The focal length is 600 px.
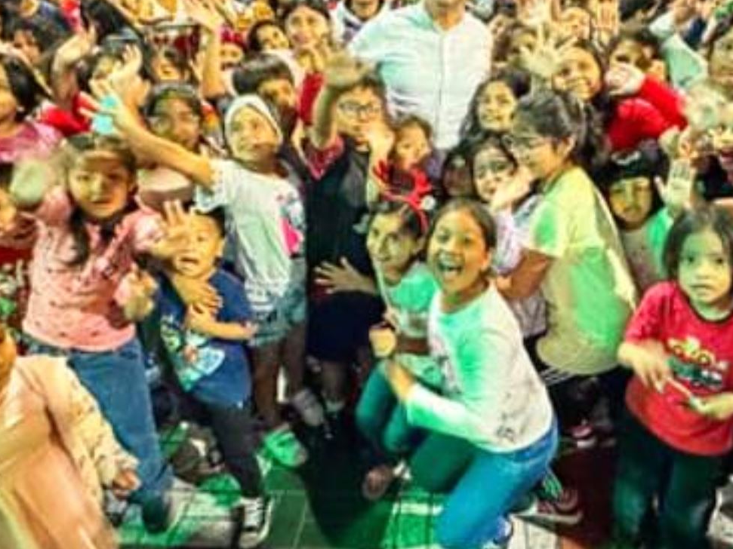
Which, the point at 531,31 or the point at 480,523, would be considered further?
the point at 531,31

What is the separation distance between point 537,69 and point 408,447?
213cm

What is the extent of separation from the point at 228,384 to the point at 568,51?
2313 mm

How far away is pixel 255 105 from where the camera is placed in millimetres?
2695

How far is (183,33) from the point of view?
6.80 meters

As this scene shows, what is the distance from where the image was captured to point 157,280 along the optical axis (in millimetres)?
2704

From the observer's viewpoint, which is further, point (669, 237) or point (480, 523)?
point (480, 523)

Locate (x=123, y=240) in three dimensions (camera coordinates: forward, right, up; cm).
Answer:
(264, -96, 16)

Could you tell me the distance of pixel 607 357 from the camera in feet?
8.04

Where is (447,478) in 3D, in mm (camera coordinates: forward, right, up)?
(2473, 338, -802)

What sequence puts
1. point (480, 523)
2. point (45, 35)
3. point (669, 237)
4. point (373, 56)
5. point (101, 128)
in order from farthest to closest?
1. point (45, 35)
2. point (373, 56)
3. point (101, 128)
4. point (480, 523)
5. point (669, 237)

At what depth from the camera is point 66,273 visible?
264 cm

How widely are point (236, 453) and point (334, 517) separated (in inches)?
21.4

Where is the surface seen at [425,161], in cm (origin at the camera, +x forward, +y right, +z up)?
(302, 31, 58)

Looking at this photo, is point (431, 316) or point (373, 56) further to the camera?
point (373, 56)

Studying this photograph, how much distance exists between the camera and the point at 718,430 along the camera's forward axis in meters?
1.97

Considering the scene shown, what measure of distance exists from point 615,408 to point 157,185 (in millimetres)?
2369

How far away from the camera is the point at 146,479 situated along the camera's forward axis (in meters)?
2.87

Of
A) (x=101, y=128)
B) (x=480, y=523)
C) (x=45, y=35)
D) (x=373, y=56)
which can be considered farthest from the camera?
(x=45, y=35)

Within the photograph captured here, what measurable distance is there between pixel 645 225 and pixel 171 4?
24.1ft

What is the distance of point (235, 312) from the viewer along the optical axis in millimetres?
2714

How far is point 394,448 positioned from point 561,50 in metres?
2.23

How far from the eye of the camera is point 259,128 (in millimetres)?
2708
